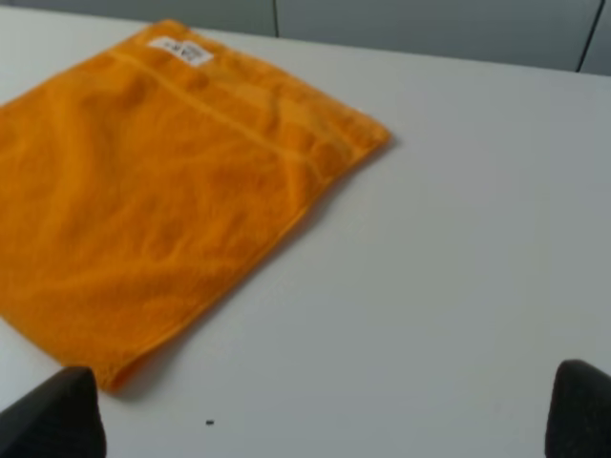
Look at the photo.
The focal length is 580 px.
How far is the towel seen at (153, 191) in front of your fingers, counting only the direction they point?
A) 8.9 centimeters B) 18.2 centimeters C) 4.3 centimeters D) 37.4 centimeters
D
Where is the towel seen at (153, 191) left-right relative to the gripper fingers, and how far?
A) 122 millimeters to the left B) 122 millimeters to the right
A
